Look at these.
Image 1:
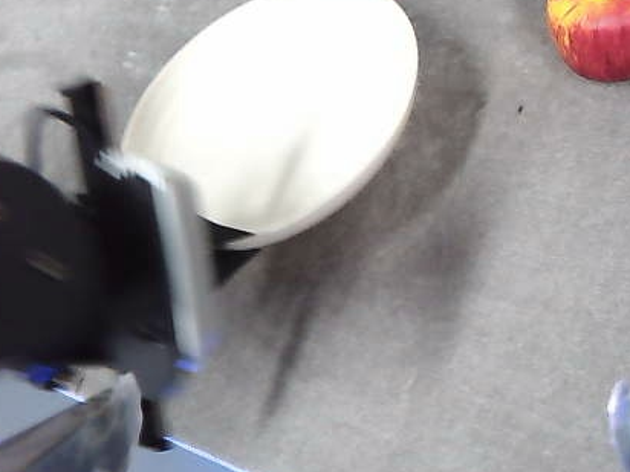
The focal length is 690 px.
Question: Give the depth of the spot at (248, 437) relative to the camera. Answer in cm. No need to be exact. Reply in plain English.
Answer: 40cm.

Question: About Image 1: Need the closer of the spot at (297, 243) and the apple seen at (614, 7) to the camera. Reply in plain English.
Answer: The apple seen at (614, 7) is nearer the lens.

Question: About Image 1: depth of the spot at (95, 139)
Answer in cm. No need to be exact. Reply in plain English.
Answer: That's 28cm.

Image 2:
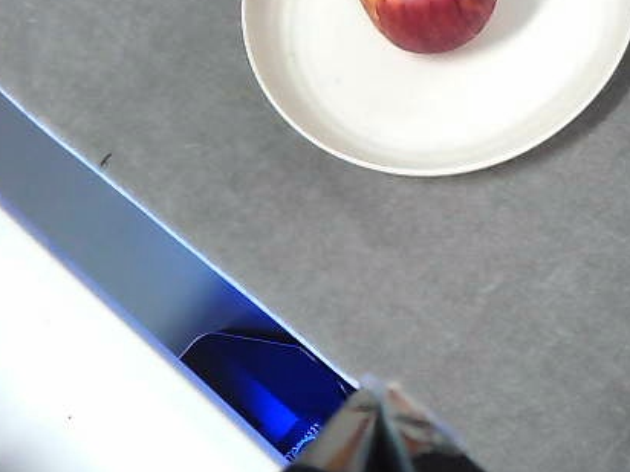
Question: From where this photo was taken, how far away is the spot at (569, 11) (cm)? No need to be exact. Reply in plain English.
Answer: The depth is 35cm.

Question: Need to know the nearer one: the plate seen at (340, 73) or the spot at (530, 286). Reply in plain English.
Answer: The nearer one is the spot at (530, 286).

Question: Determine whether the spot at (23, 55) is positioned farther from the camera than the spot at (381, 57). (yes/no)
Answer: yes

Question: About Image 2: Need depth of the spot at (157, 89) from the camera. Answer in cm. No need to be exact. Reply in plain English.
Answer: Maybe 41cm.

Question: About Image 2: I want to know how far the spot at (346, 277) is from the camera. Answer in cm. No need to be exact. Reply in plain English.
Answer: Roughly 35cm.

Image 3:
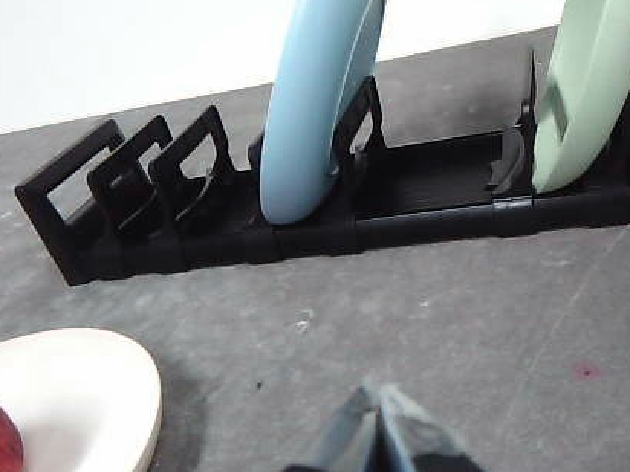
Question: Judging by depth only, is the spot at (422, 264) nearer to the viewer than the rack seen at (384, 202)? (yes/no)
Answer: yes

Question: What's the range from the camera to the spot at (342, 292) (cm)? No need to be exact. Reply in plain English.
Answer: Close to 40cm.

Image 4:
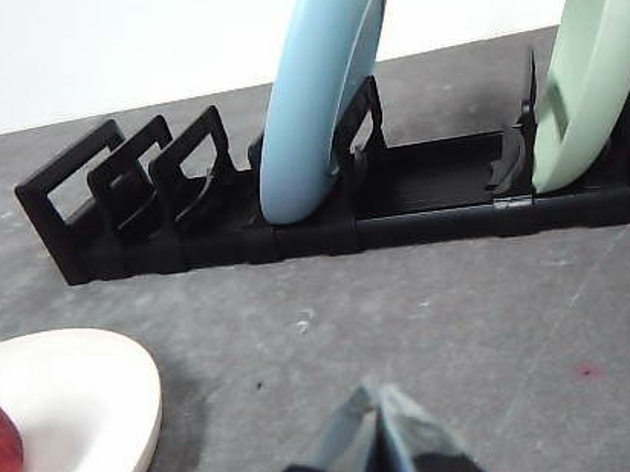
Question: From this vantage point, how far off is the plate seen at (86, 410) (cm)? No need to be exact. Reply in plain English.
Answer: About 37cm.

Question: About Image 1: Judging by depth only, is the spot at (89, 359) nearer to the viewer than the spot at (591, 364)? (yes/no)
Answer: yes

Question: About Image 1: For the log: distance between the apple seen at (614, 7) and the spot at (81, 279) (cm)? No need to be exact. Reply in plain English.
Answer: It's about 28cm.

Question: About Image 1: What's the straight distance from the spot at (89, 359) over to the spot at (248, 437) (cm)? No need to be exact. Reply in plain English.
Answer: About 14cm.

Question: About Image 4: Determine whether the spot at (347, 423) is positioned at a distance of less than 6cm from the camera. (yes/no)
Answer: no

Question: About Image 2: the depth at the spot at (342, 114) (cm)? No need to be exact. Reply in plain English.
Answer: I'd say 37cm.

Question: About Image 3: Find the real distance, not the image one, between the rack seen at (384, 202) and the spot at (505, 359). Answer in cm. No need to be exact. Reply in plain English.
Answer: About 19cm.

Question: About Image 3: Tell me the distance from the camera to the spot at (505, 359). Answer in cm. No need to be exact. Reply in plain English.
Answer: 31cm or so.

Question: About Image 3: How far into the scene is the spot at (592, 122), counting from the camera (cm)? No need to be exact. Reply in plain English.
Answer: 35cm, roughly.

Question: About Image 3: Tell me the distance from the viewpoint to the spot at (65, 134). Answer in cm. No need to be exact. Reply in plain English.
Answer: I'd say 88cm.

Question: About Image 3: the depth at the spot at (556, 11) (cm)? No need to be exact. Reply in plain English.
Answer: Approximately 72cm.

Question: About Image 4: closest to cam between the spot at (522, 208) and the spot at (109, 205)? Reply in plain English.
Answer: Closer: the spot at (522, 208)

